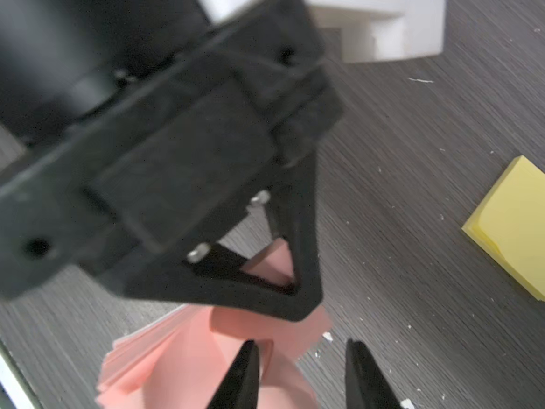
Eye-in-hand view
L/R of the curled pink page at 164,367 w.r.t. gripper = Left
